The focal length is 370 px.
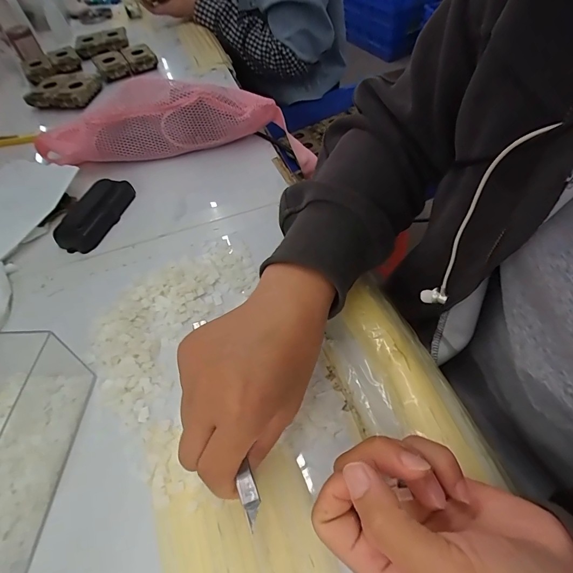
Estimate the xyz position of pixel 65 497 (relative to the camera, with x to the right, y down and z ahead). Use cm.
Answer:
(-15.6, 14.9, 25.9)

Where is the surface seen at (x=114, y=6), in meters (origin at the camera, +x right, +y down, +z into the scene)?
(-0.407, -0.661, 0.864)

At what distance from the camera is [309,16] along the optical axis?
71.3 cm

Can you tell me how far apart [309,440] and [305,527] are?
0.178 feet

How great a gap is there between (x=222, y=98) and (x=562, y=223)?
15.47 inches

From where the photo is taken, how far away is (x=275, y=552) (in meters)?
0.234

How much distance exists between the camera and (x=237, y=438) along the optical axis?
0.677ft

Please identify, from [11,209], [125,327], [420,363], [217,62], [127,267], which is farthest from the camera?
[217,62]

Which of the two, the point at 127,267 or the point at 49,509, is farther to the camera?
the point at 127,267

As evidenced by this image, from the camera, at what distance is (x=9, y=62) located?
66.1cm

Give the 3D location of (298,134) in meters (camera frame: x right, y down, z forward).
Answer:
(0.028, -0.362, 0.874)

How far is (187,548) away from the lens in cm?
23.9

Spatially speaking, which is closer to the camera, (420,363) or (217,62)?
(420,363)

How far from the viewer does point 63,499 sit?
0.258 metres

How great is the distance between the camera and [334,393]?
293 mm

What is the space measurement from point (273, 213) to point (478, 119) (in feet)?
0.748

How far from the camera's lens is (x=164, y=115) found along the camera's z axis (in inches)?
17.88

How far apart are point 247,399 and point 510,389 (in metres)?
0.245

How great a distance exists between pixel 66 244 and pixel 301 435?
33.0 cm

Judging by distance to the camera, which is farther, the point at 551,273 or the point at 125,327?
the point at 125,327

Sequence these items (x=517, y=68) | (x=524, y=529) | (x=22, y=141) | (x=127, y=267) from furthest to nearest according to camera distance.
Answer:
(x=22, y=141), (x=127, y=267), (x=517, y=68), (x=524, y=529)

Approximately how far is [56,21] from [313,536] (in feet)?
3.262

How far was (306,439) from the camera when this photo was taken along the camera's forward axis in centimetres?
27.2
